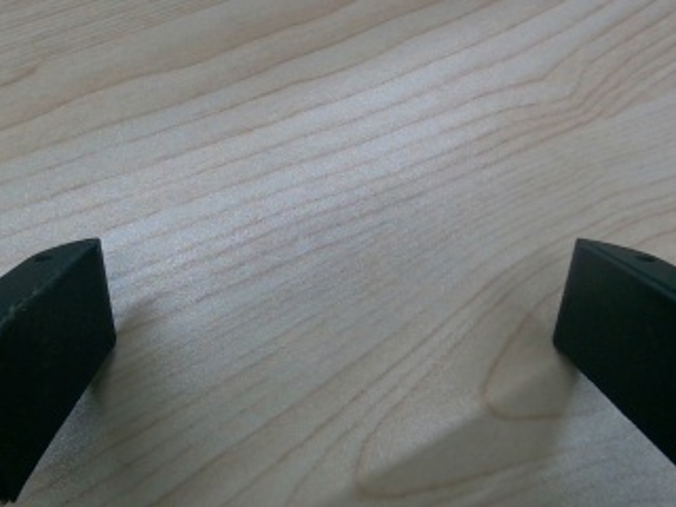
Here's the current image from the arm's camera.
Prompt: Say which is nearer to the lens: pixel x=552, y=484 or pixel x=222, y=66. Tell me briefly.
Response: Of pixel x=222, y=66 and pixel x=552, y=484, the one nearer the lens is pixel x=552, y=484.

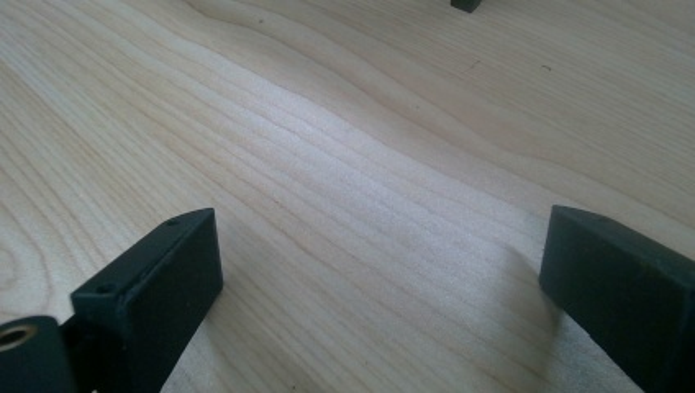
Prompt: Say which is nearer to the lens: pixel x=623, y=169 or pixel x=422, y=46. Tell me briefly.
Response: Of pixel x=422, y=46 and pixel x=623, y=169, the one nearer the lens is pixel x=623, y=169.

